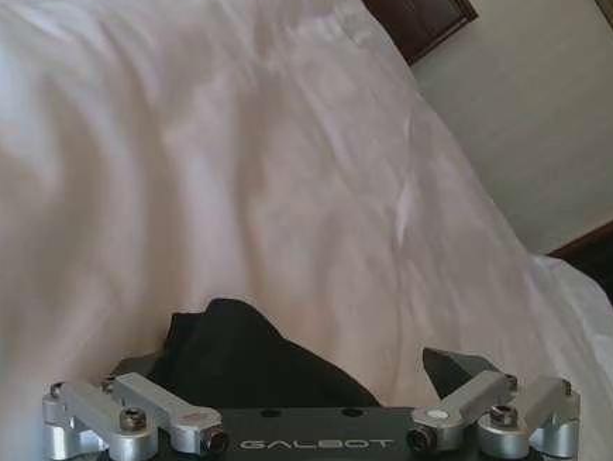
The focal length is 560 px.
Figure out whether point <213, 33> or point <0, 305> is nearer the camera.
Point <0, 305>
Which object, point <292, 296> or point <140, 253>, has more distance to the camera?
Point <292, 296>
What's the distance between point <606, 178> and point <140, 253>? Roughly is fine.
Around 3.67 m
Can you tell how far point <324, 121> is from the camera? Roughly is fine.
Around 0.56 m
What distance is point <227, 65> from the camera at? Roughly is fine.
Around 0.41 m
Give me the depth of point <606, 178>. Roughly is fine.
Around 3.39 m
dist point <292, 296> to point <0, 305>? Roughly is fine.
Around 0.17 m
